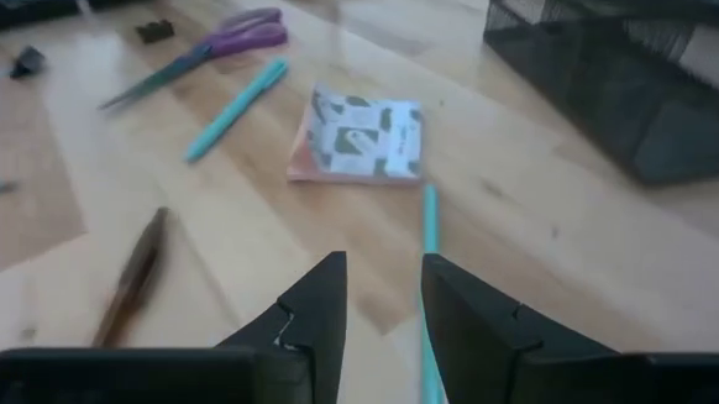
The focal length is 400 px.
Prompt: Compute the norm of the vector from the teal pen at (x=431, y=226) to point (x=163, y=314).
Options: 13.2 cm | 28.7 cm
Response: 13.2 cm

Prompt: Of the two, the teal pen at (x=431, y=226) and point (x=279, y=332), which is closest to the camera?
Options: point (x=279, y=332) | the teal pen at (x=431, y=226)
Response: point (x=279, y=332)

Prompt: which one closer to camera, point (x=302, y=268) or point (x=692, y=167)?
Options: point (x=302, y=268) | point (x=692, y=167)
Response: point (x=302, y=268)

Prompt: Find the distance between point (x=163, y=314) and the camera.
Options: 42.1 cm | 11.3 cm | 27.1 cm | 17.5 cm
Response: 17.5 cm

Prompt: Point (x=703, y=309) — depth?
Options: 8.7 cm | 32.3 cm | 16.7 cm
Response: 16.7 cm

